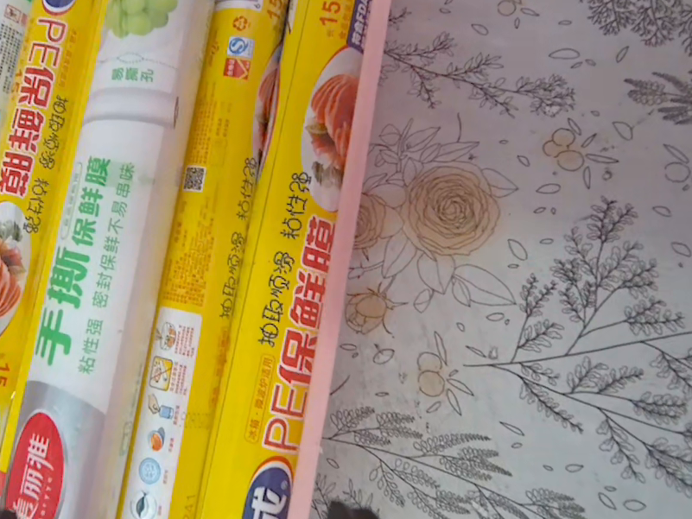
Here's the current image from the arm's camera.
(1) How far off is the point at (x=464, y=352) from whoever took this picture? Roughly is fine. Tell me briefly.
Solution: The distance from the camera to the point at (x=464, y=352) is 11 in.
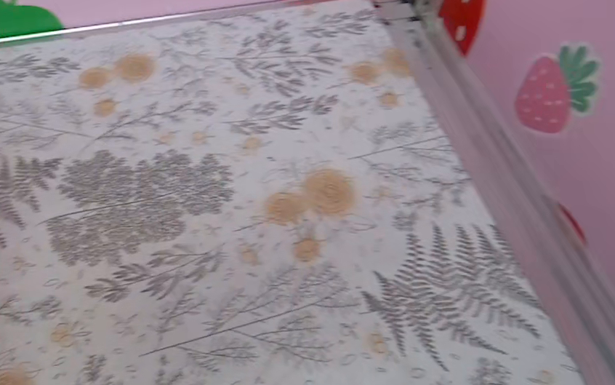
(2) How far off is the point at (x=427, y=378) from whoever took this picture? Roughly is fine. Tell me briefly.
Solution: The distance from the camera to the point at (x=427, y=378) is 13 in.
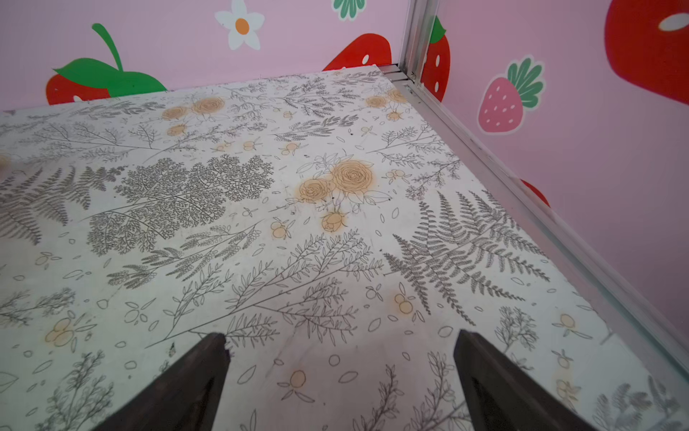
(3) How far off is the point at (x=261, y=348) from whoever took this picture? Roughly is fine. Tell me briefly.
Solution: The distance from the camera to the point at (x=261, y=348) is 6 in.
